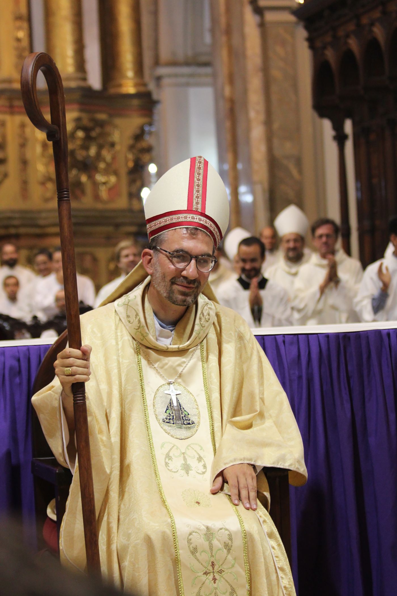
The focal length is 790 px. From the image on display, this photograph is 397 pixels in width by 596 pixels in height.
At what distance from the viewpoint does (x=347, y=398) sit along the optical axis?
11.1 ft

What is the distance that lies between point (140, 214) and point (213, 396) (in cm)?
894

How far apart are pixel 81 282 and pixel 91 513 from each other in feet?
23.3

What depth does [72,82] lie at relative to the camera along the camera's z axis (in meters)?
11.0

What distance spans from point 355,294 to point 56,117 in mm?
5559

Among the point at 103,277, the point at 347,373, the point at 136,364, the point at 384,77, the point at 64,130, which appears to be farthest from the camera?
the point at 103,277

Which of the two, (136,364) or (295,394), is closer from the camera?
(136,364)

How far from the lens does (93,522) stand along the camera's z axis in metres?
2.28

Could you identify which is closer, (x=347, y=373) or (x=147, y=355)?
(x=147, y=355)

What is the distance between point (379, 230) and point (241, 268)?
293 cm

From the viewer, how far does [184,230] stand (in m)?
2.74

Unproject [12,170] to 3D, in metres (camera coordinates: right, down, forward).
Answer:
(-2.64, -1.81, 11.16)

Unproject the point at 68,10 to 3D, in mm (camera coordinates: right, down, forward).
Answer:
(-1843, -4079, 11164)

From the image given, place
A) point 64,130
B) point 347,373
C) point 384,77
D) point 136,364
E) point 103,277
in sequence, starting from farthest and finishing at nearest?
point 103,277 → point 384,77 → point 347,373 → point 136,364 → point 64,130

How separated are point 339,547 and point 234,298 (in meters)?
3.48

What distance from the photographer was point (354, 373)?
3385 millimetres

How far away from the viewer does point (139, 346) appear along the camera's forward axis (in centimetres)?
281

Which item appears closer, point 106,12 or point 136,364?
point 136,364

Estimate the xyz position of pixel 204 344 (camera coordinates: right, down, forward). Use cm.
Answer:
(2, 17, 291)

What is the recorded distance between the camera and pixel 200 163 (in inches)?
111

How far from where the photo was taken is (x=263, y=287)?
21.6ft

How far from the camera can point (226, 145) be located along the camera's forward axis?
12016 millimetres

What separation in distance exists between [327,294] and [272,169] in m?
4.12
